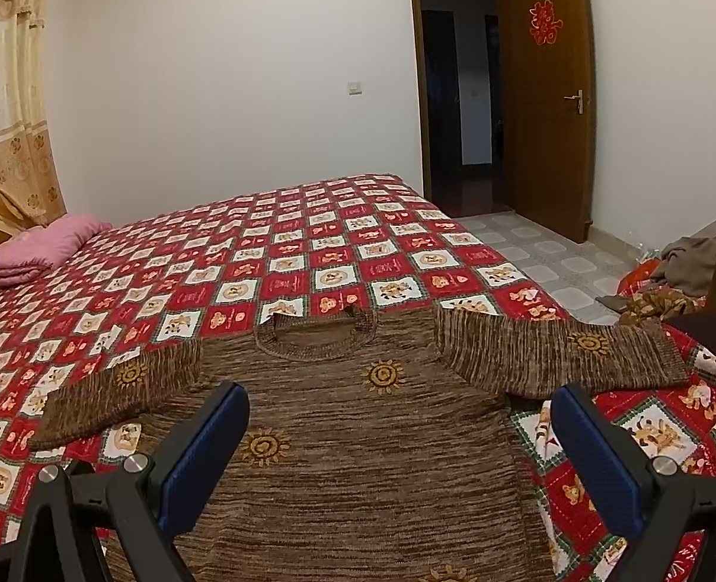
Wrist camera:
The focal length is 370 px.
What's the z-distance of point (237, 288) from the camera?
I'd estimate 26.2 in.

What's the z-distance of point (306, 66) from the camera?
I'd estimate 76.4 in.

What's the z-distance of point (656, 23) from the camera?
I'd estimate 36.9 in.

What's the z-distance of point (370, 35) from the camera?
I'd estimate 75.7 in.

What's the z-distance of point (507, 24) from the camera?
I'd estimate 78.1 in.

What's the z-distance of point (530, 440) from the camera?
I'd estimate 11.6 in.

